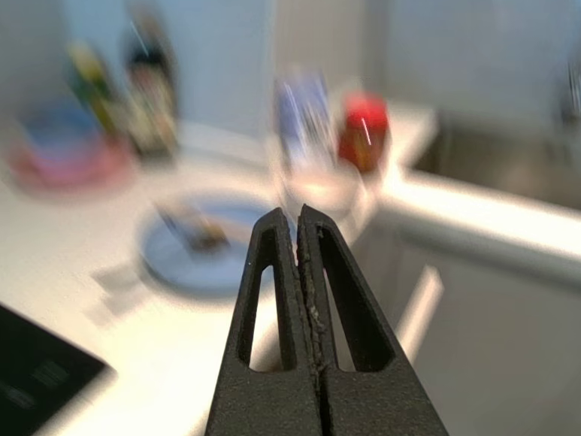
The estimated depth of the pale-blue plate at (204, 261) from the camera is 23.5 inches.
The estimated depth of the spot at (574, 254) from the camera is 26.7 inches.
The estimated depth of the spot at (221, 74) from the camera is 31.5 inches.
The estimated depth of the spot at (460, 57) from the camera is 50.2 inches.
